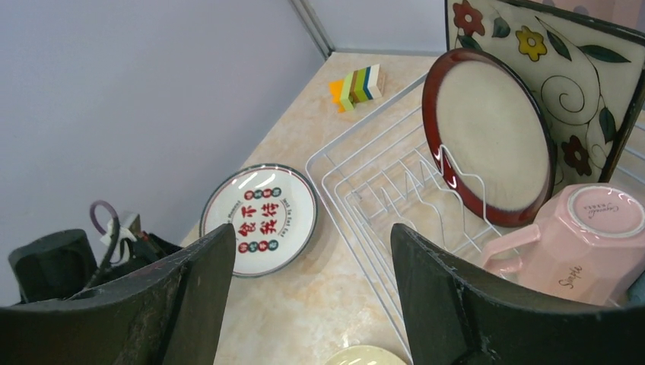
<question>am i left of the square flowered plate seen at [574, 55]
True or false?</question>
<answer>True</answer>
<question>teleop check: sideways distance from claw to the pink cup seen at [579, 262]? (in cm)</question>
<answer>Right 19.7 cm</answer>
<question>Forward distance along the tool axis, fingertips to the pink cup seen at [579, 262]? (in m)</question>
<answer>Roughly 0.032 m</answer>
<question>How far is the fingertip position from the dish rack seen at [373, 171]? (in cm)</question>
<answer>Roughly 41.6 cm</answer>
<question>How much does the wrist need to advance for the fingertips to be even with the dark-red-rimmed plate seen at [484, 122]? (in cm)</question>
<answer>Roughly 20.0 cm</answer>
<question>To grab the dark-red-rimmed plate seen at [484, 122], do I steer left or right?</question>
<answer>Right</answer>
